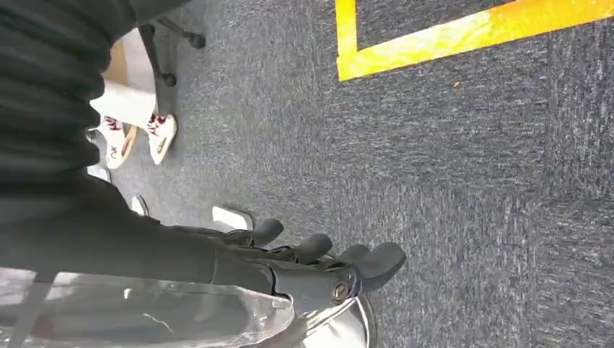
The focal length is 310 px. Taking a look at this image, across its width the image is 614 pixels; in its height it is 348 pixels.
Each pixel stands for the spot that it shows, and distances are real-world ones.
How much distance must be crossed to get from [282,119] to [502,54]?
0.611 meters

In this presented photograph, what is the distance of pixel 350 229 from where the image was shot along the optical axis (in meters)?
0.842

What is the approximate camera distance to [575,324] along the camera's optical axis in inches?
20.08

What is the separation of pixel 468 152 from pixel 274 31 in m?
0.663

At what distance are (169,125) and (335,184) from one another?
1.121 metres

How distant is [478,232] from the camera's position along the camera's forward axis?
0.599 meters

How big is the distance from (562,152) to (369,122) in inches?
14.57

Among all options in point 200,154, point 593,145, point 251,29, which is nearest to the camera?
point 593,145

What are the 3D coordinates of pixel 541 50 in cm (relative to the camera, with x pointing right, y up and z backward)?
(36.8, 19.7, -48.6)

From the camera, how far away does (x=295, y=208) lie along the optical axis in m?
1.003

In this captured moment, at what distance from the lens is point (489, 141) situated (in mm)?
561

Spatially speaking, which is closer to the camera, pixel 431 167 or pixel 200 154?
pixel 431 167

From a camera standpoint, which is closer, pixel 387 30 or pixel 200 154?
pixel 387 30

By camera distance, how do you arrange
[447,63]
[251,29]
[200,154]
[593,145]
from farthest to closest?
[200,154]
[251,29]
[447,63]
[593,145]

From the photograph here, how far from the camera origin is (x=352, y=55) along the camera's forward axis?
2.449 ft

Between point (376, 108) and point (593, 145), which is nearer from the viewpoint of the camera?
point (593, 145)

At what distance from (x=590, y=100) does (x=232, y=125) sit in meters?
1.036

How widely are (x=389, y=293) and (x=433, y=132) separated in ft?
1.343

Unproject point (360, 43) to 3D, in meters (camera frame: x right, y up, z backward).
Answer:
(0.123, 0.310, -0.728)

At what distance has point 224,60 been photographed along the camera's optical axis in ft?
3.843

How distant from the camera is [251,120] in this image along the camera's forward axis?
110.4 centimetres

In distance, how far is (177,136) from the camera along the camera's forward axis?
162.7 cm

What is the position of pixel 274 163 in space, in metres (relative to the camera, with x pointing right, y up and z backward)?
(-0.109, 0.042, -1.044)
